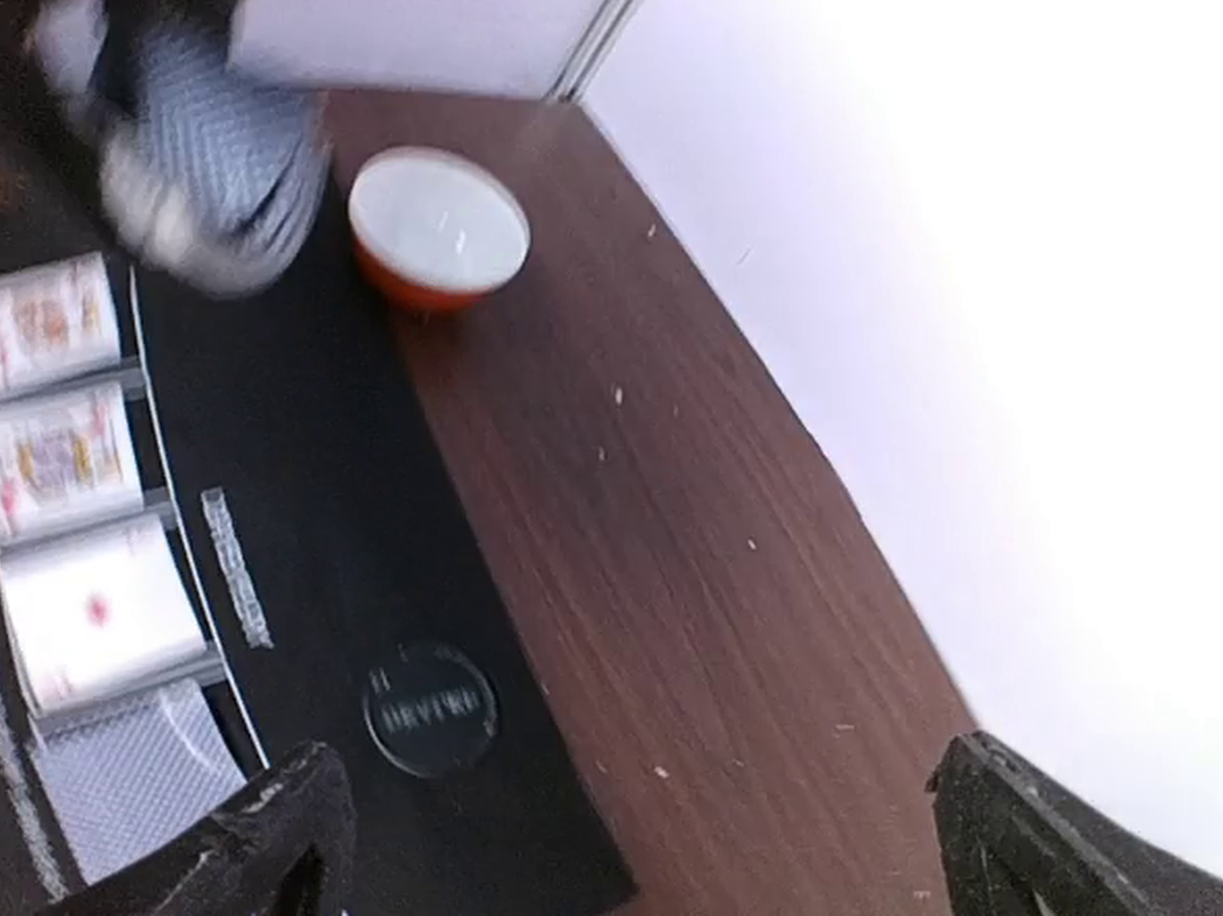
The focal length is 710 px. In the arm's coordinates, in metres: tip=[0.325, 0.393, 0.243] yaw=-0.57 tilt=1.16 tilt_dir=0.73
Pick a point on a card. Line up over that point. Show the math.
Card: pixel (40, 324)
Spot straight below the gripper: (355, 836)
Offset right in the picture ≈ -0.229 m
Offset up in the picture ≈ 0.203 m
Picture right, in the arm's axes = (cos(yaw), sin(yaw)) = (cos(-0.57), sin(-0.57)) = (0.842, -0.540)
Picture up, in the arm's axes = (-sin(yaw), cos(yaw)) = (0.540, 0.842)
Move = offset right × picture right + offset up × picture up = -0.229 × (0.842, -0.540) + 0.203 × (0.540, 0.842) = (-0.083, 0.295) m
Target = tip + move = (0.325, 0.393) + (-0.083, 0.295) = (0.242, 0.688) m
Distance to move = √((-0.083)² + 0.295²) = 0.306 m
Already lined up (within 0.02 m)? 0.306 ≥ 0.02, so no
